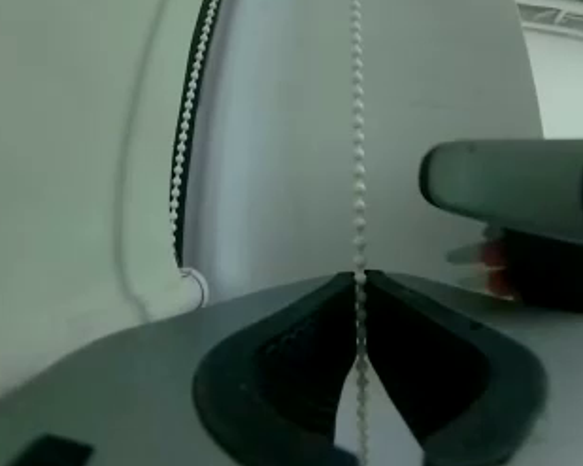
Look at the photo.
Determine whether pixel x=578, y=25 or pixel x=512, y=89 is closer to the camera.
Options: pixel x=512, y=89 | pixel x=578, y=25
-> pixel x=512, y=89
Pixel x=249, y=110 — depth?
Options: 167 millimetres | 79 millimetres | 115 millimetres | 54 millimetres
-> 167 millimetres
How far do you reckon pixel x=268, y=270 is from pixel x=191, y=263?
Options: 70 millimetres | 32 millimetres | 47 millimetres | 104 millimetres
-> 47 millimetres
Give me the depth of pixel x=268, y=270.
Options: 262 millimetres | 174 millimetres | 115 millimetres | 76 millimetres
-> 174 millimetres
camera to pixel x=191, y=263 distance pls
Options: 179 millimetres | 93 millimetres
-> 179 millimetres
